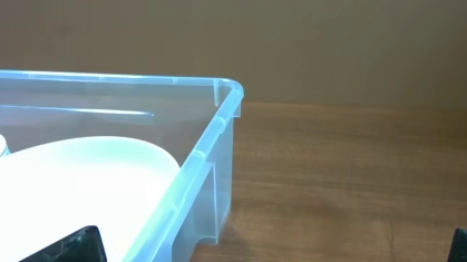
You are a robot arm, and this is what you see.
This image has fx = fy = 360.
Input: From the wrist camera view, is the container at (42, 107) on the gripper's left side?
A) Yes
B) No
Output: A
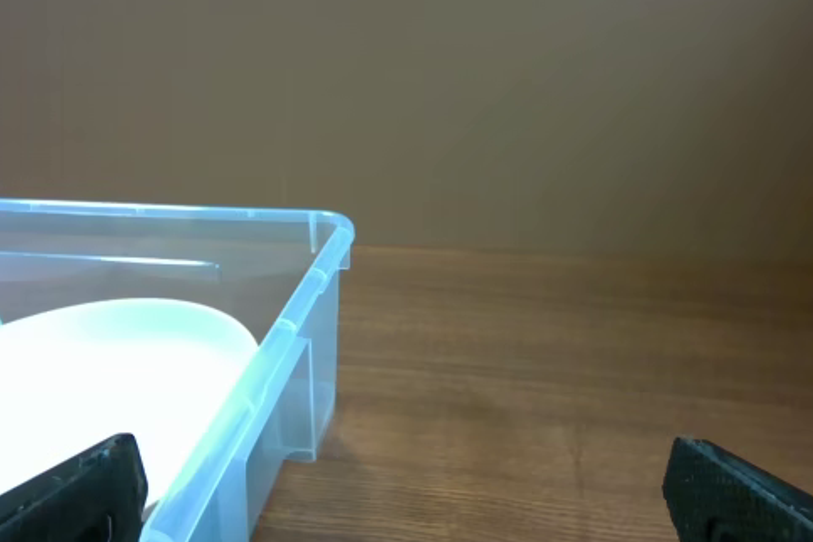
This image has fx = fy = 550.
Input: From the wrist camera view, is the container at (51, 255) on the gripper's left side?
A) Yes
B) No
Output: A
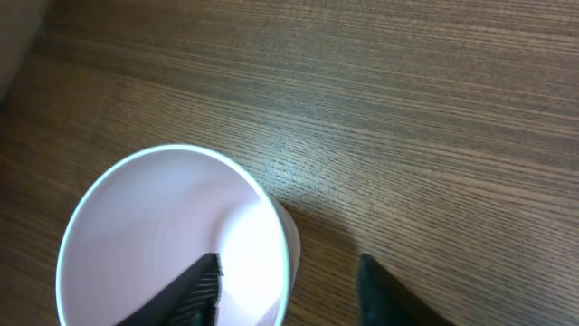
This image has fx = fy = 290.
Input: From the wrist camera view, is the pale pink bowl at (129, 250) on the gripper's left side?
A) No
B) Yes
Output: B
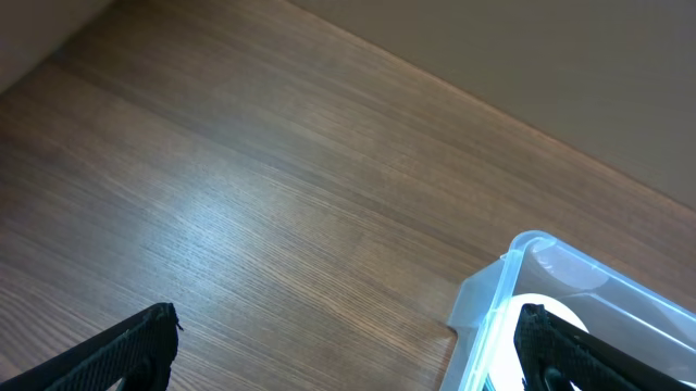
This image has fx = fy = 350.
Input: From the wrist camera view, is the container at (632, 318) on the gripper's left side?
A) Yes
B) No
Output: B
